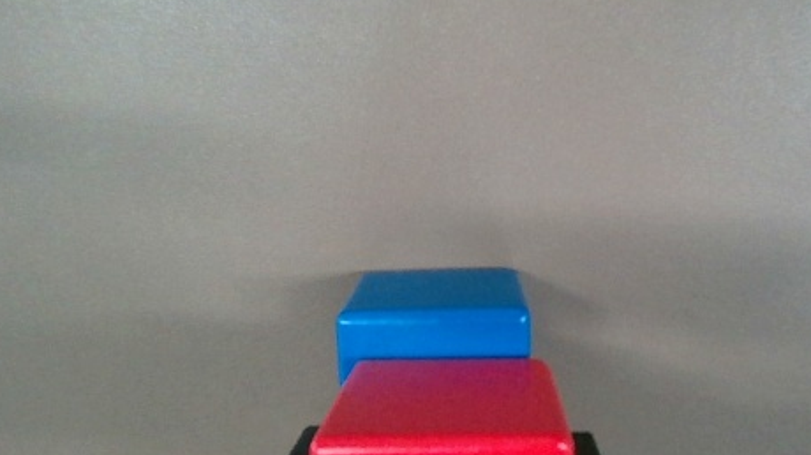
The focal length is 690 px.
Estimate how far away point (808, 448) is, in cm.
23.1
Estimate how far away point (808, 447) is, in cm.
23.1
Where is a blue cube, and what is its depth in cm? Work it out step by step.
Position in the image: (402, 313)
Edges: (338, 329), (526, 304)
Apparent size = sqrt((526 - 338)**2 + (329 - 304)**2) = 190 px
Real size ~ 4.8 cm
Distance = focal length * real size / apparent size = 690 * 4.8 / 190 = 17.4 cm
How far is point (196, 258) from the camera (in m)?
0.210
